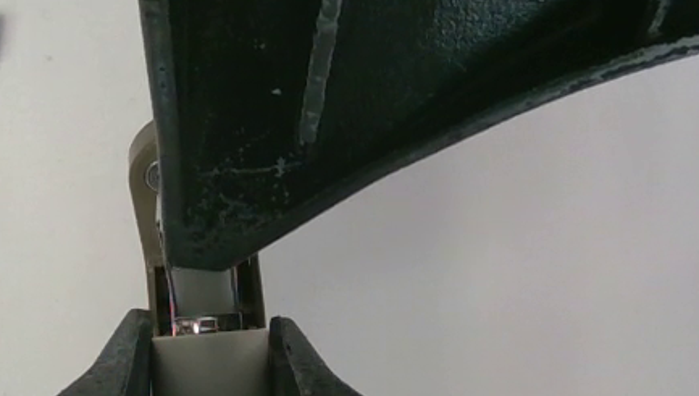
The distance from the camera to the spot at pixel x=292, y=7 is 0.09 metres.
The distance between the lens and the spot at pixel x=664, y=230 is 0.49 metres.
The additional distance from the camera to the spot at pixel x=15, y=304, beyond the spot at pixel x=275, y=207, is 0.12 metres.
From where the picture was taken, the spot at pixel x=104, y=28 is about 0.24 metres away.
